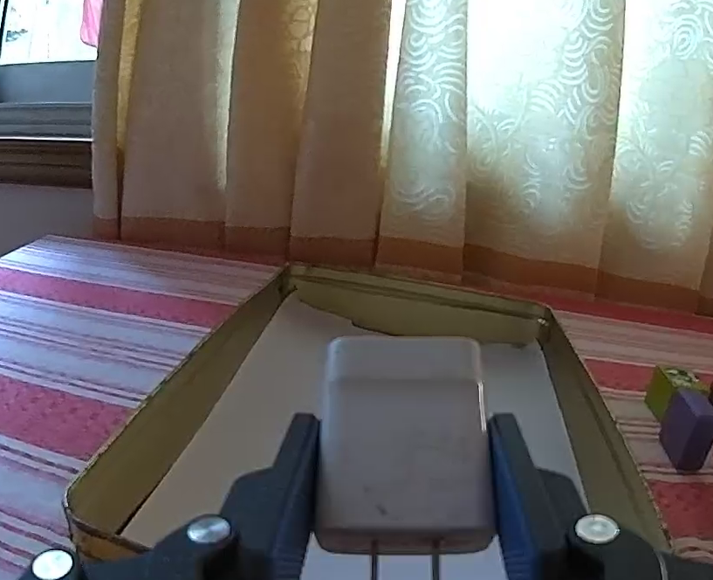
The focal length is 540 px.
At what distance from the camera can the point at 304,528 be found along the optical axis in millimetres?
92

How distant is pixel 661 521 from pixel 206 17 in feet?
1.75

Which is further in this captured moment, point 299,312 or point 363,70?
point 363,70

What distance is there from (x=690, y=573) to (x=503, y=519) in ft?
0.12

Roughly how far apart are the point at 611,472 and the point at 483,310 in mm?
190

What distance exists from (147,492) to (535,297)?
463mm

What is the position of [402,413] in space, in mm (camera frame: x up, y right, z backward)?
(-26, 10, -111)

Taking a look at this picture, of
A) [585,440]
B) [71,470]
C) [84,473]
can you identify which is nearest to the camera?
[84,473]

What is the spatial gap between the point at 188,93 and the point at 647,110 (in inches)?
19.38

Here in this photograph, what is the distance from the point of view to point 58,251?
501 millimetres

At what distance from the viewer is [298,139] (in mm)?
522

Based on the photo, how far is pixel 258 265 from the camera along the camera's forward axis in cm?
53.9

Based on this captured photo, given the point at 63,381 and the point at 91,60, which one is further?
the point at 91,60

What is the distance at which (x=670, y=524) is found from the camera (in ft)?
0.71

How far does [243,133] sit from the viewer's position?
511 millimetres

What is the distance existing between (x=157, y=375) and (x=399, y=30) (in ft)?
1.26

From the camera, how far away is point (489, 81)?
0.53m

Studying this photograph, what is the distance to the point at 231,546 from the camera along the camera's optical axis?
76 mm

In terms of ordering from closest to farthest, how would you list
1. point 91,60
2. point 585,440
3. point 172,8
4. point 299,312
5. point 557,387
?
point 585,440 → point 557,387 → point 299,312 → point 172,8 → point 91,60

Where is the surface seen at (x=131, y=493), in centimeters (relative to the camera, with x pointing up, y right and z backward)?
(-7.6, -8.7, -18.1)

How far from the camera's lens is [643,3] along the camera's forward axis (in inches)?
18.28

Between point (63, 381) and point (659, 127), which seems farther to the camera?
point (659, 127)

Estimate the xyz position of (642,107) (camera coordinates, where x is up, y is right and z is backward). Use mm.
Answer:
(204, 313, -505)
